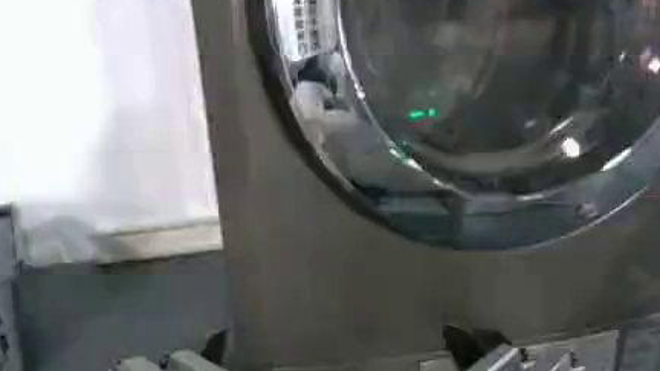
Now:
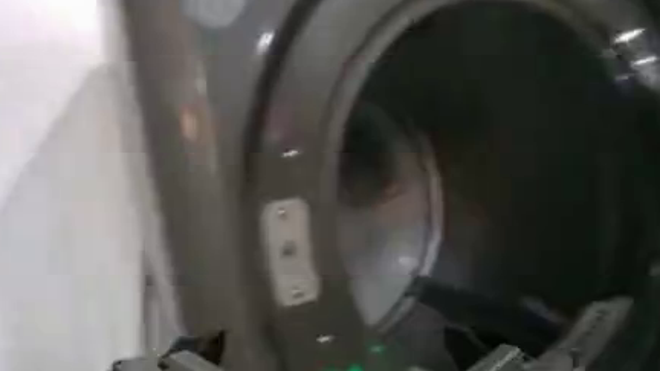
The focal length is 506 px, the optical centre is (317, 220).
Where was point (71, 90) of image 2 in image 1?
out of view
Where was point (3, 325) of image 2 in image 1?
[95, 93]
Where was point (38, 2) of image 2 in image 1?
out of view
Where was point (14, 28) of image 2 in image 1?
out of view
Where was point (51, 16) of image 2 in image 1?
out of view
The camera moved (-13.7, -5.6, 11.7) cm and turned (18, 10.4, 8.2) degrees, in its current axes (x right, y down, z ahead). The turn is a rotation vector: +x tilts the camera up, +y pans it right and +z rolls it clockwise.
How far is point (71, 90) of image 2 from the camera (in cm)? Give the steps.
Same point in image 1: out of view, so can't triangulate
Depth by eye ~ 110.1 cm
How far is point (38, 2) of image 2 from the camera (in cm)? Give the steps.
Same point in image 1: out of view, so can't triangulate
Depth by eye ~ 107.4 cm
